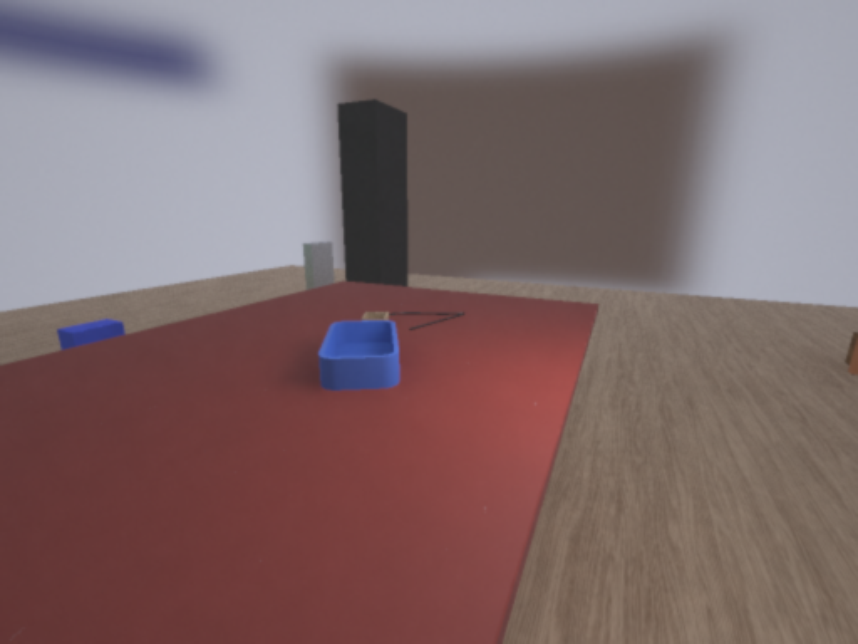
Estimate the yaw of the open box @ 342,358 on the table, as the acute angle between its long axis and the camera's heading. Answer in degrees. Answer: 7
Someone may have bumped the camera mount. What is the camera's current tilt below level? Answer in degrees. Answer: 15
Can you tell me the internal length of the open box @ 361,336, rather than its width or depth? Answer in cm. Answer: 23.3
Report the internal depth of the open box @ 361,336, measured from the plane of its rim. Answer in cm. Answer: 5.0
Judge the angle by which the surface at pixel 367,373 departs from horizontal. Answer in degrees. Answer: 90
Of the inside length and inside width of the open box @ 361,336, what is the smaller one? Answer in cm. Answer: 12.5
